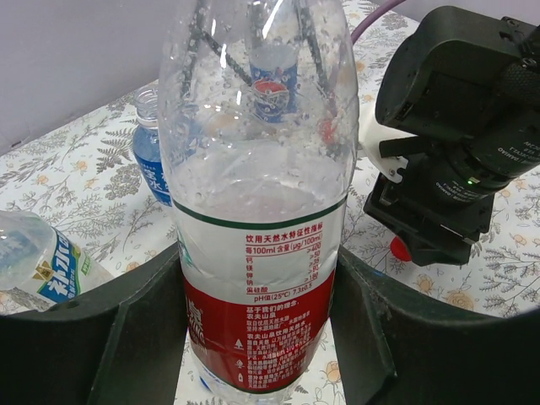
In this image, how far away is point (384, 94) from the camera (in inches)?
8.59

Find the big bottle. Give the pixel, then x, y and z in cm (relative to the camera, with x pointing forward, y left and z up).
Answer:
(252,253), at (8.0, 0.3, -1.2)

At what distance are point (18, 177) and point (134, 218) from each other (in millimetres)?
213

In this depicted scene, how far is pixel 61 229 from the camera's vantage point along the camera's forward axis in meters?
0.434

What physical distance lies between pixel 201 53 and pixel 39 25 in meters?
0.538

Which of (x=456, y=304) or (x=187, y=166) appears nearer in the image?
(x=187, y=166)

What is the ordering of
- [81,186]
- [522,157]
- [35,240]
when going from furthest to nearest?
1. [81,186]
2. [35,240]
3. [522,157]

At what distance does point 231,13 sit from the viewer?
0.229 feet

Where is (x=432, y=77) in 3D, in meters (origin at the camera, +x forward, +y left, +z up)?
(0.183, -0.095, 0.072)

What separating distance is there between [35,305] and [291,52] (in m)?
0.306

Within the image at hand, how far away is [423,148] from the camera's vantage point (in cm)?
26.6

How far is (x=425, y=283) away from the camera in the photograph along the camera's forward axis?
1.192 feet

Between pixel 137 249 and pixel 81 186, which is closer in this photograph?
pixel 137 249

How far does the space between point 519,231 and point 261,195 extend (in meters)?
0.444

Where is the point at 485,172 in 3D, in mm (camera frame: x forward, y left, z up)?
(229, -155, 23)

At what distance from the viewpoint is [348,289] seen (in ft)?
0.290

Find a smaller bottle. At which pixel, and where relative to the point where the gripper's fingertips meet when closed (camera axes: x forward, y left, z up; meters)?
(151, 161), offset (0.124, 0.091, 0.054)

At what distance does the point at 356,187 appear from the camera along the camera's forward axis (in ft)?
1.450

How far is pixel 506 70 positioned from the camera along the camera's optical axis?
0.575 ft
